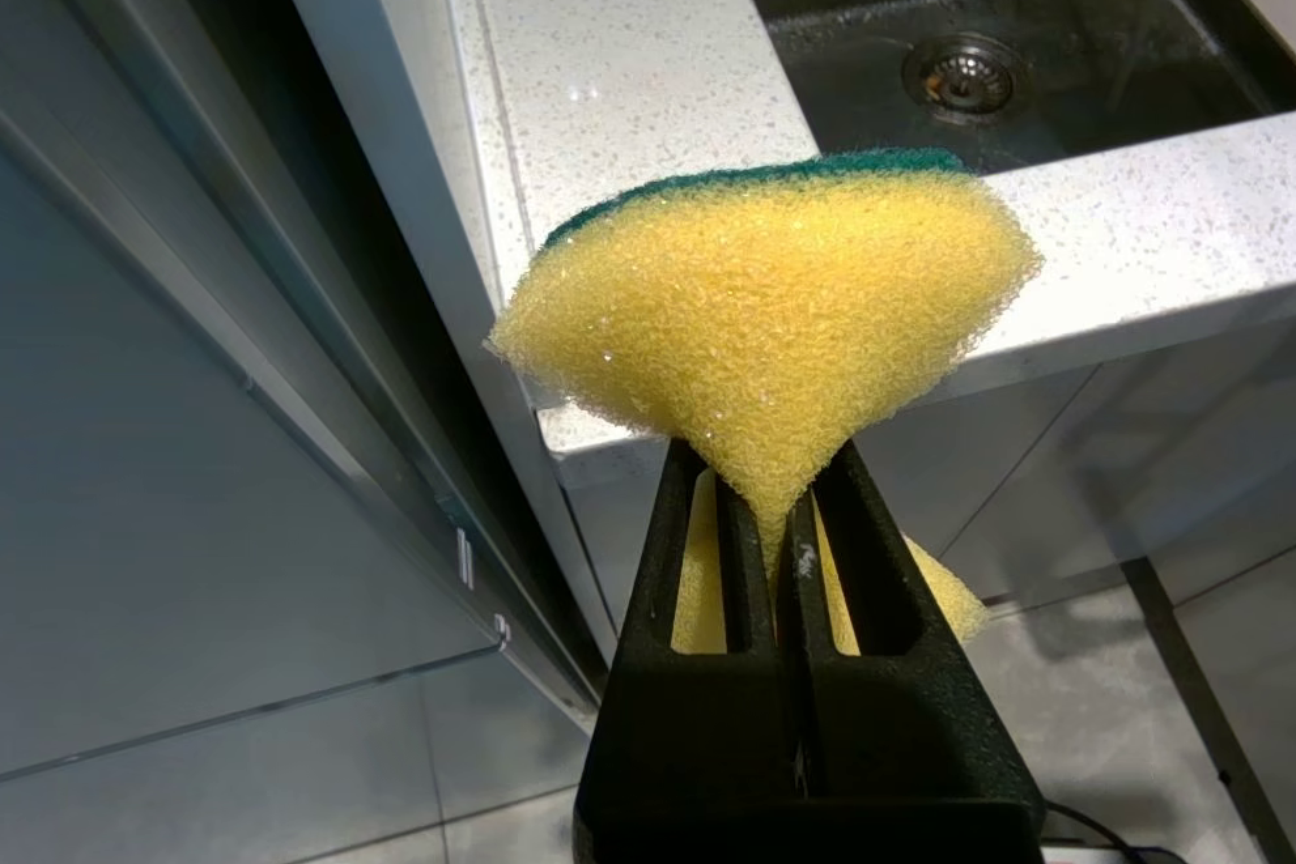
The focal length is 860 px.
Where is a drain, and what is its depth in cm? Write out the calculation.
Position in the image: (961, 68)
Edge pixels: (904, 77), (1019, 77)
Apparent size = 1019 - 904 = 115 px
True size ~ 10.2 cm
Depth = focal length * true size / apparent size = 860 * 10.2 / 115 = 76.3 cm
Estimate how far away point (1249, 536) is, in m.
0.891
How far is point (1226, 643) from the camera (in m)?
0.971
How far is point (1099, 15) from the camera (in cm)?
77.8
